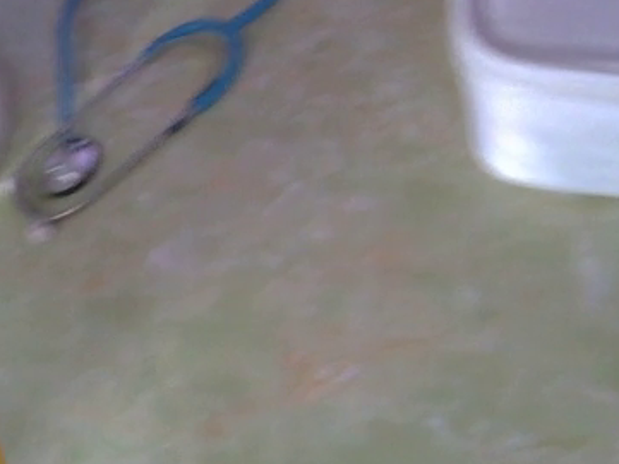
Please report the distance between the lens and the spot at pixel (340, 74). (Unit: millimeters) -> 412 millimeters
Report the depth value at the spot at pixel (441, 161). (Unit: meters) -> 0.360 meters
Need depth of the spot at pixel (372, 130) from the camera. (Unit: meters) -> 0.385 meters
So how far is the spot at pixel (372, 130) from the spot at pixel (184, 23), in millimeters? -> 185 millimeters
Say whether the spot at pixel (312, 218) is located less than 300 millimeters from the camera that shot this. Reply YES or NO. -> NO
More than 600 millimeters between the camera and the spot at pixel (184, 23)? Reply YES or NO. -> NO
